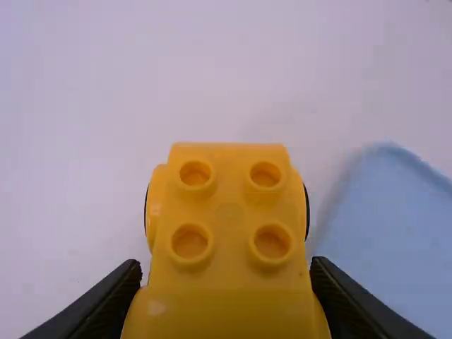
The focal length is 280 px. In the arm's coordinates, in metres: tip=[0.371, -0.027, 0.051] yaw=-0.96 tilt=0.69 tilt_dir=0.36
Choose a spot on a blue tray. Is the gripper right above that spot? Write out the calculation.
Blue tray: pixel (385, 231)
Spot straight below the gripper: (228, 274)
Gap right in the image ≈ 0.137 m
Gap up in the image ≈ 0.014 m
Image right, in the arm's axes = (cos(yaw), sin(yaw)) = (cos(-0.96), sin(-0.96)) = (0.574, -0.819)
Image up, in the arm's axes = (-sin(yaw), cos(yaw)) = (0.819, 0.574)
Move = gap right × image right + gap up × image up = 0.137 × (0.574, -0.819) + 0.014 × (0.819, 0.574) = (0.090, -0.104) m
New position = tip + move = (0.371, -0.027) + (0.090, -0.104) = (0.461, -0.131) m
Length of the move = √(0.090² + (-0.104)²) = 0.138 m
Lined up (within 0.02 m)? 0.138 ≥ 0.02, so no
